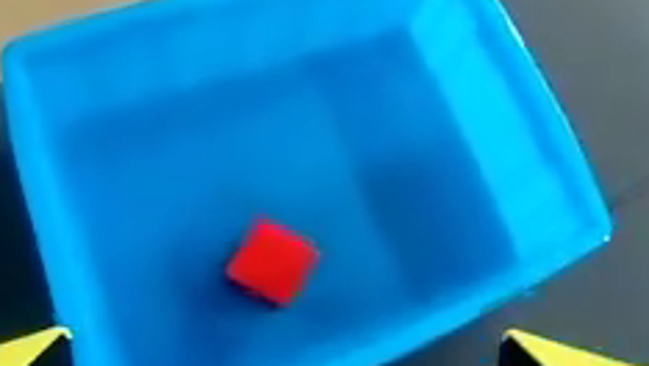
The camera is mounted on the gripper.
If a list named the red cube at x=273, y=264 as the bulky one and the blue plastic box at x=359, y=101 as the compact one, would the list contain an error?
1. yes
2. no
1
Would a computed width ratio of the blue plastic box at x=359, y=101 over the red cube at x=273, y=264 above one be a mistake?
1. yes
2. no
2
